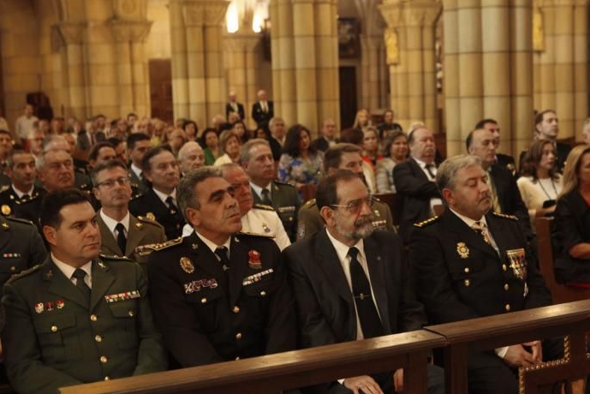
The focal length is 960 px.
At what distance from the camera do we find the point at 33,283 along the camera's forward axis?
3.77 m

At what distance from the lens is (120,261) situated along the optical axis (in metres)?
3.97

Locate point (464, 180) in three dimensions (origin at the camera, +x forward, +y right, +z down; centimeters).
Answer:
(450, 80, -8)

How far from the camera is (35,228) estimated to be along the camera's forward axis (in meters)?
4.87

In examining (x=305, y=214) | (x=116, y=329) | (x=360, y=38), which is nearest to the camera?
(x=116, y=329)

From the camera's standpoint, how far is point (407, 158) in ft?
27.7

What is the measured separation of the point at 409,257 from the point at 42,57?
824 inches

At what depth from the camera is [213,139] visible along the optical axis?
38.5ft

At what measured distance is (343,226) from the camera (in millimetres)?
4118

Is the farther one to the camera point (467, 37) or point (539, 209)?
point (467, 37)

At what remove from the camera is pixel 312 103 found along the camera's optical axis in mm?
13543

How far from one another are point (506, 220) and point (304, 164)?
15.8 feet

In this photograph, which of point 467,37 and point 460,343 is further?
point 467,37

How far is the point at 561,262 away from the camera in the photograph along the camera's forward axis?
5.77m

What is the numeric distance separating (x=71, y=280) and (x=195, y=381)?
145 cm

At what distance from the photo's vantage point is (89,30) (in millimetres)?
21308

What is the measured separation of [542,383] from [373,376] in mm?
1131

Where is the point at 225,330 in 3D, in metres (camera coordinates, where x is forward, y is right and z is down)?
(3.96, -0.28, 0.55)

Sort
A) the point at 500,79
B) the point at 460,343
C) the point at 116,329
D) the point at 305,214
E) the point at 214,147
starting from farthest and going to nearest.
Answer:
the point at 214,147 → the point at 500,79 → the point at 305,214 → the point at 116,329 → the point at 460,343

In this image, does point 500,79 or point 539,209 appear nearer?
point 539,209

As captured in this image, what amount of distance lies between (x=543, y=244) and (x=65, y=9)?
17248 millimetres

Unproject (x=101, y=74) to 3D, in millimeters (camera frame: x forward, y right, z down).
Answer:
(21401, -4240, -2676)

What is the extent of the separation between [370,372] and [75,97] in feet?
64.6
